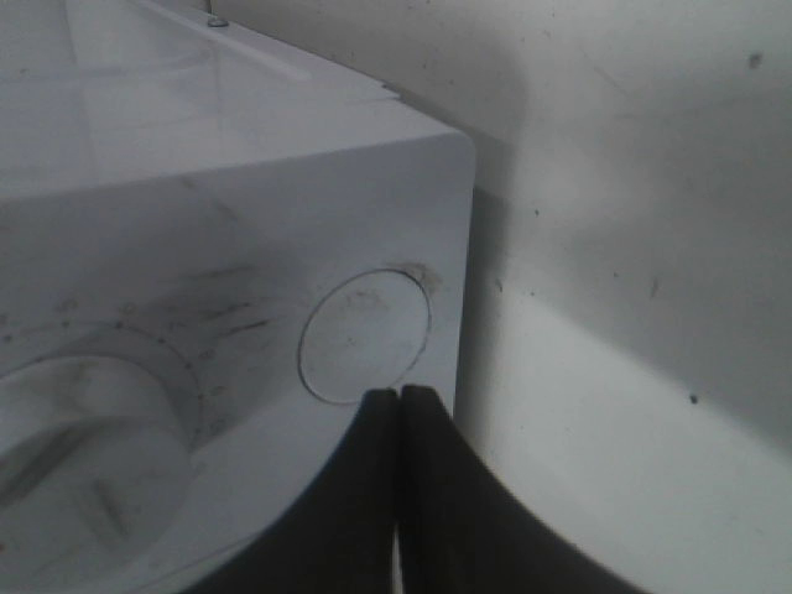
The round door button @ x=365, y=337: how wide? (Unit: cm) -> 3.6 cm wide.
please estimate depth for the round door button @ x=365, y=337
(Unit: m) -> Roughly 0.145 m.
